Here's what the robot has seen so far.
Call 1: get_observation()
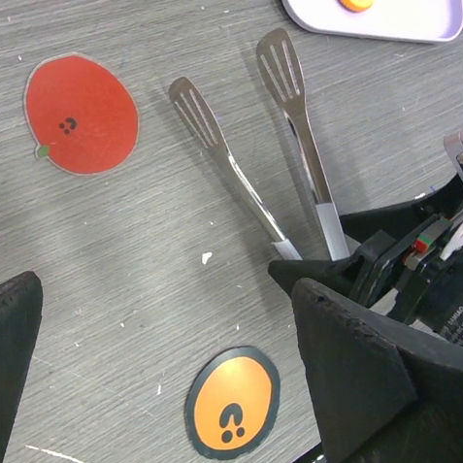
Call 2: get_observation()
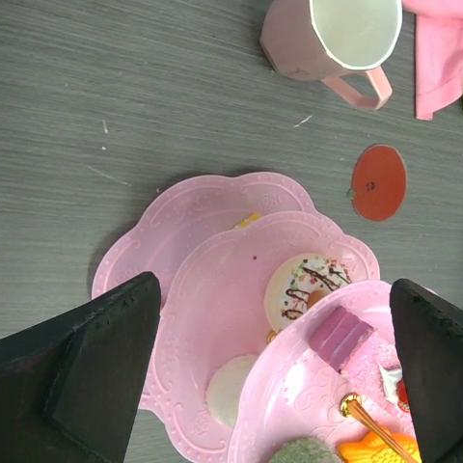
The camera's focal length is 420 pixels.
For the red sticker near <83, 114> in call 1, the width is 8 cm.
